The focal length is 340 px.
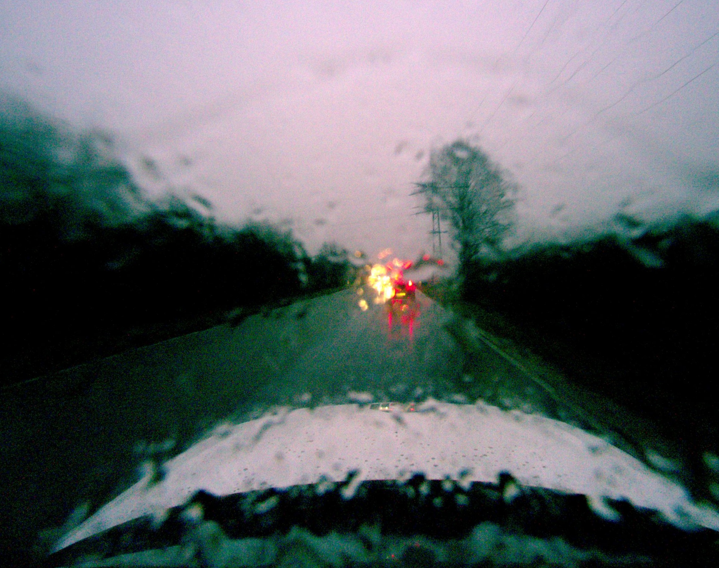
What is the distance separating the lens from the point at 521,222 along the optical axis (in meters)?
23.0

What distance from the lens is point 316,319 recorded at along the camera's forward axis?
1203cm

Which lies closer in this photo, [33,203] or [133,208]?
[33,203]

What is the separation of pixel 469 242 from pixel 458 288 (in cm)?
362

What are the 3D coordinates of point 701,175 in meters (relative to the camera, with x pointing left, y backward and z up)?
(-5.58, -4.91, 1.75)

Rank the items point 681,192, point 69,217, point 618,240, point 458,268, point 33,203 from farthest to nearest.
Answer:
point 458,268 → point 69,217 → point 33,203 → point 618,240 → point 681,192

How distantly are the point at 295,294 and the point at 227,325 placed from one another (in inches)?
853

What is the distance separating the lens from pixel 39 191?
35.8ft

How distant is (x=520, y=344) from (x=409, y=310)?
10.3 m

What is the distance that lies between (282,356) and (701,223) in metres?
7.48

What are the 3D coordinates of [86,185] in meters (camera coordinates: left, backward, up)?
(9.46, -12.80, 3.42)

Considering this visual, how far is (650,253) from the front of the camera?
6.23 m

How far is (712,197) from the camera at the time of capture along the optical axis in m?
4.58

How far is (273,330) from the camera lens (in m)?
10.1

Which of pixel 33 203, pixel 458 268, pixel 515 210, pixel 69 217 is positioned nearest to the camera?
pixel 33 203

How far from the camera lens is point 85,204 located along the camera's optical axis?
44.0ft

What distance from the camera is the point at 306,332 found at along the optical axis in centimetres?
959

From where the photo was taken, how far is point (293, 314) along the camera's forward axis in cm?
1413

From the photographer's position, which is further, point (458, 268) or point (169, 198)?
point (458, 268)

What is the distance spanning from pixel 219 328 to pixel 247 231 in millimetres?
14178

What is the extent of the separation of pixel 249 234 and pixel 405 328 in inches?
520

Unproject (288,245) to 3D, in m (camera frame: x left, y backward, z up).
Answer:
(6.42, -32.18, 3.61)

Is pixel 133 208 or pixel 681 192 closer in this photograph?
pixel 681 192
